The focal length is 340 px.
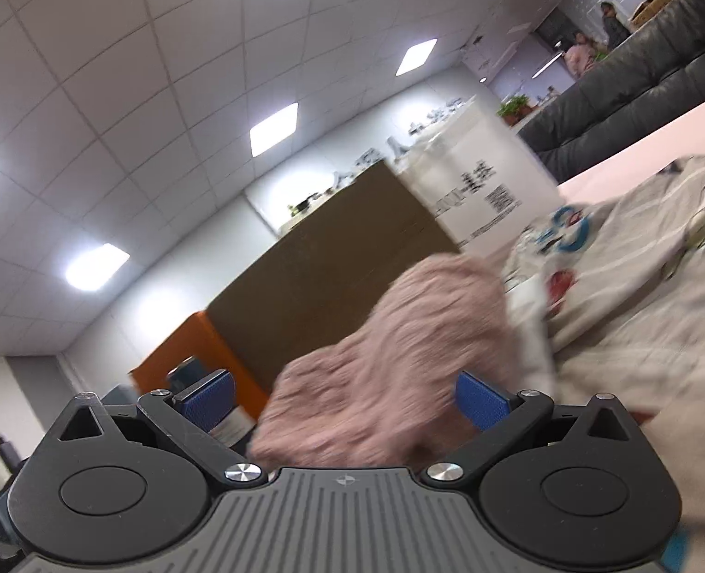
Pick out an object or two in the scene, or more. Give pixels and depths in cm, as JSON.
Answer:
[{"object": "grey printed garment", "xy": [631, 278], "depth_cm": 17.3}, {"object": "pink fluffy sweater", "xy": [392, 352], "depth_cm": 19.6}]

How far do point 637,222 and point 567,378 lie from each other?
13.8 cm

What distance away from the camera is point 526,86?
470.8cm

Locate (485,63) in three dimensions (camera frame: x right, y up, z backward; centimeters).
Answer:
(225.9, 375.8, -462.5)

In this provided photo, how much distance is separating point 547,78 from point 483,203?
613.0cm

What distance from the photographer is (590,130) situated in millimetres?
1213

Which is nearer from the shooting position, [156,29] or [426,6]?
[156,29]

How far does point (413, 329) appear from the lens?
188mm

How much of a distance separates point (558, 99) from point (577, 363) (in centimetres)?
174.4

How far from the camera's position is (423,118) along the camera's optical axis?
4.69 m

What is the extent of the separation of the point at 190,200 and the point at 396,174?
11.162 ft

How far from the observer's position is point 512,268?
414 millimetres

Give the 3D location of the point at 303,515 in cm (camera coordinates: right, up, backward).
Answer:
(-0.8, -3.6, -4.6)

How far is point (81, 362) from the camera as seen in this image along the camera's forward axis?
335.3 centimetres

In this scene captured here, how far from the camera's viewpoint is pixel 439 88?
4844 millimetres

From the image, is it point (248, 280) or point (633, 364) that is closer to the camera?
point (633, 364)

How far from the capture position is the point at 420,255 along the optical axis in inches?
22.30

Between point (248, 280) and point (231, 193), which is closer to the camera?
point (248, 280)
